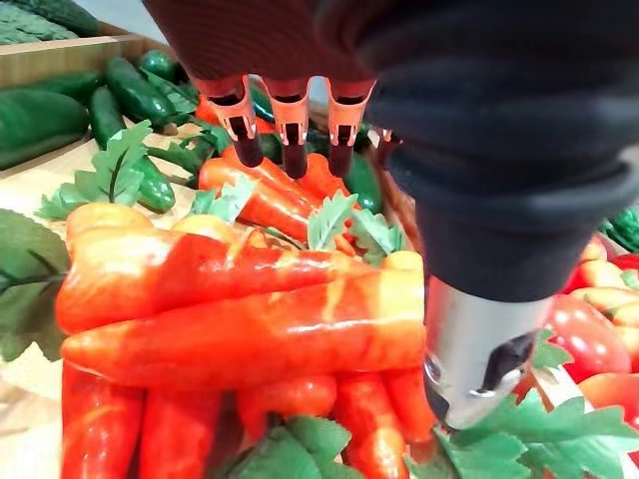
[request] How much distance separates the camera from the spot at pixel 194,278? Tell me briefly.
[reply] The spot at pixel 194,278 sits about 10.9 centimeters away.
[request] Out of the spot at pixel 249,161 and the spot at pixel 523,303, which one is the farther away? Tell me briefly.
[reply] The more distant is the spot at pixel 249,161.
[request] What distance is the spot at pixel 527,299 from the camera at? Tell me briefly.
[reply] About 5.9 centimeters from the camera.
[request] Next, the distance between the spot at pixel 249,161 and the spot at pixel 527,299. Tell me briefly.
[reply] ~15.0 centimeters
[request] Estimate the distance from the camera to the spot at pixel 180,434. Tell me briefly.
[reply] The camera is 11.5 centimeters from the spot at pixel 180,434.
